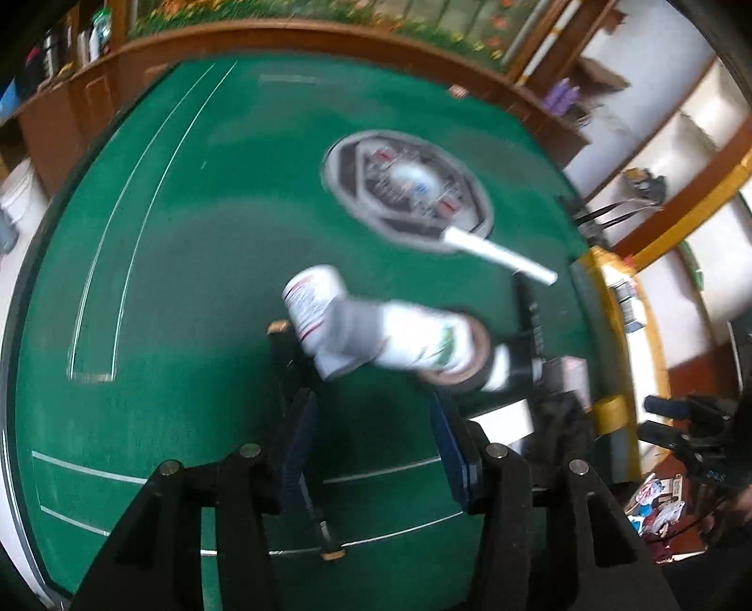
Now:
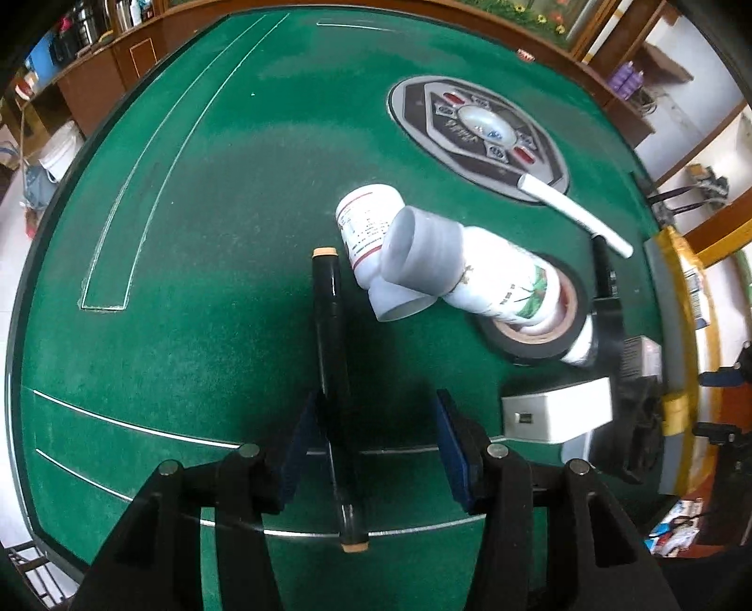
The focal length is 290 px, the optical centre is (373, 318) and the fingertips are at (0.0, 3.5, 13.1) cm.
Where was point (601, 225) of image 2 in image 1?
[522, 260]
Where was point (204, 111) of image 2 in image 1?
[161, 181]
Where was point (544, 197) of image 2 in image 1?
[466, 245]
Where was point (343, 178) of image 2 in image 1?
[290, 252]
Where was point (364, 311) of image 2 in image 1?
[313, 372]
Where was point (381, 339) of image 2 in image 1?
[330, 392]
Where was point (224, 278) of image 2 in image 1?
[198, 348]
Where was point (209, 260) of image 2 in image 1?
[183, 332]
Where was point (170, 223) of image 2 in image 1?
[144, 299]
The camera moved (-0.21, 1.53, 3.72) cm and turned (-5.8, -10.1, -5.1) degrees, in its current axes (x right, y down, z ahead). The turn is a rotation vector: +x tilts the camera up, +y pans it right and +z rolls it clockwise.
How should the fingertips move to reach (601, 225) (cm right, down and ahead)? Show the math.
Same point in image 1: (522, 260)
Lens distortion: too large to triangulate
Depth: about 18.9 cm
Right of the camera: about 20.3 cm
Down from the camera: about -8.3 cm
From the fingertips = (right, down, depth) - fingertips = (20.3, -8.3, 18.9) - (0.0, 3.5, 13.1) = (20.3, -11.8, 5.8) cm
If I closed now, would that point be between the fingertips? no
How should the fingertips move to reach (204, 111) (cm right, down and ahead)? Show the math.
Same point in image 1: (161, 181)
Lens distortion: too large to triangulate
Depth: about 16.9 cm
Right of the camera: about -14.5 cm
Down from the camera: about -17.7 cm
From the fingertips = (right, down, depth) - fingertips = (-14.5, -17.7, 16.9) - (0.0, 3.5, 13.1) = (-14.5, -21.2, 3.8) cm
If I closed now, would that point be between the fingertips? no
